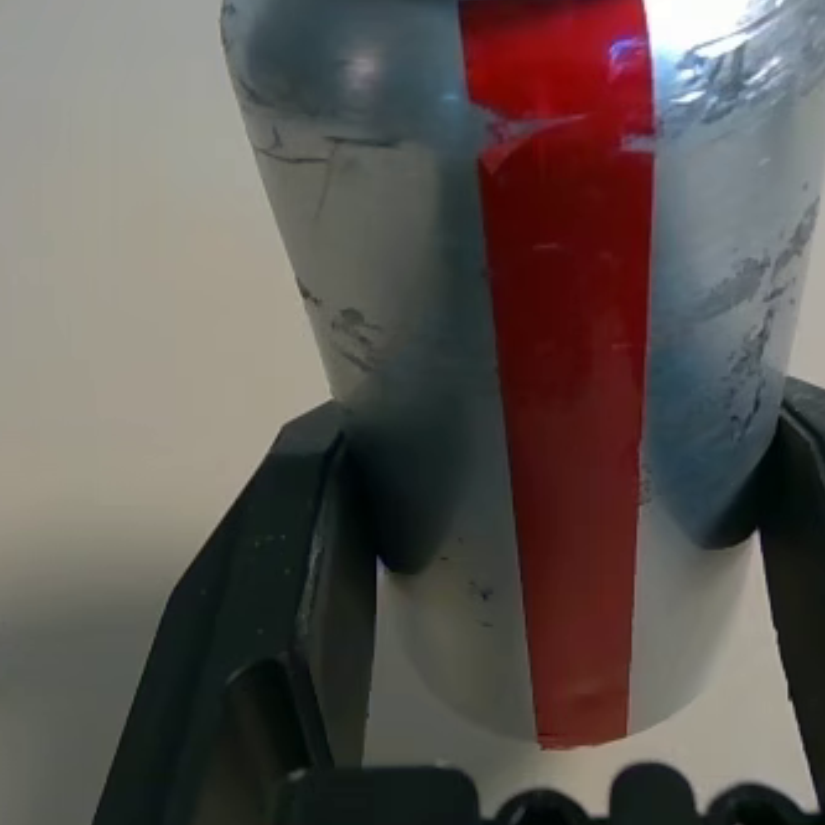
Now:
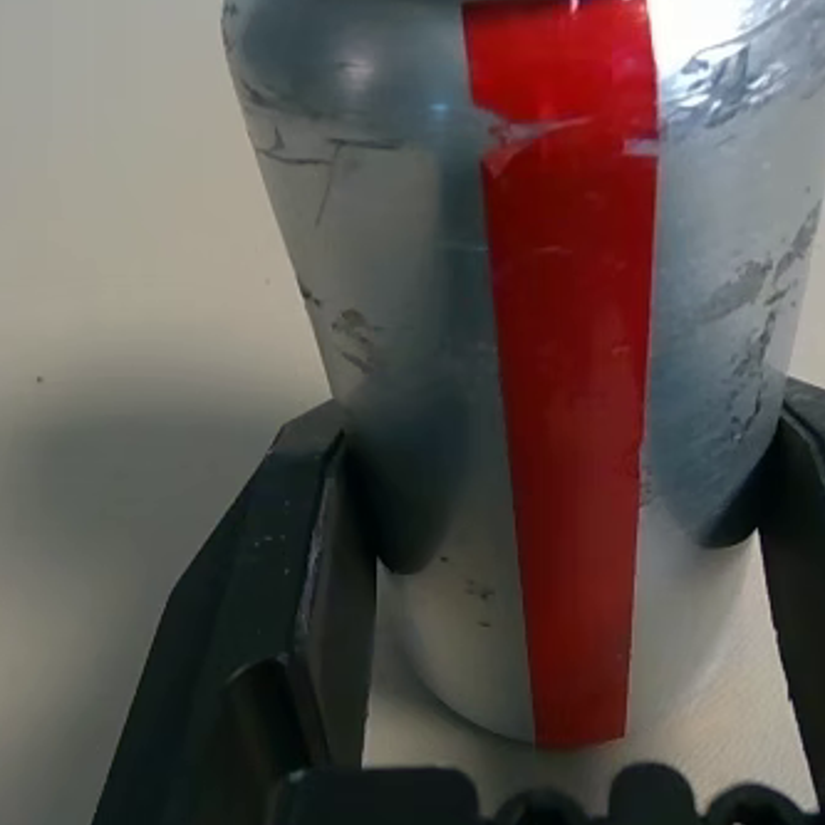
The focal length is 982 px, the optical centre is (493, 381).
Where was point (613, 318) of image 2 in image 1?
moved
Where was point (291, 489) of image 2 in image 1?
on the gripper
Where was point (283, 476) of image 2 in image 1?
on the gripper
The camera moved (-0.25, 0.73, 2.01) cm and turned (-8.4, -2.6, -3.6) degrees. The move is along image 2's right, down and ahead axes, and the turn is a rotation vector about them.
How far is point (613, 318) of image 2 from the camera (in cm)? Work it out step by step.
Same point in image 1: it moved, so can't triangulate
Depth by eye: about 7.8 cm
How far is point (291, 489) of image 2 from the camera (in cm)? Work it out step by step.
Same point in image 1: it moves with the camera, so can't triangulate
Depth by eye: about 9.7 cm
